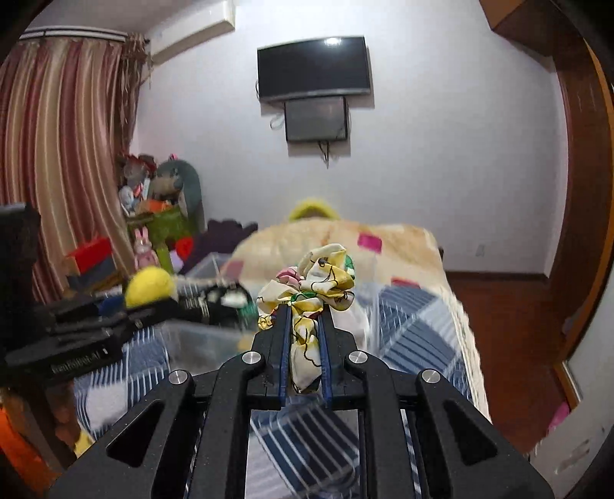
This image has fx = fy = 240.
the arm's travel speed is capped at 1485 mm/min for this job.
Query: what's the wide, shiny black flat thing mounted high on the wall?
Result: it's a tv.
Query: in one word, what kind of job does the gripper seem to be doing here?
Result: tidying
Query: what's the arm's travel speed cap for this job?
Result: the travel speed is capped at 1485 mm/min.
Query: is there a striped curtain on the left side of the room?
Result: yes, there is
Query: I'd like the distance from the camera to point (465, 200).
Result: about 130.4 cm
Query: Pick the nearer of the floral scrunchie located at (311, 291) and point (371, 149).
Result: the floral scrunchie located at (311, 291)
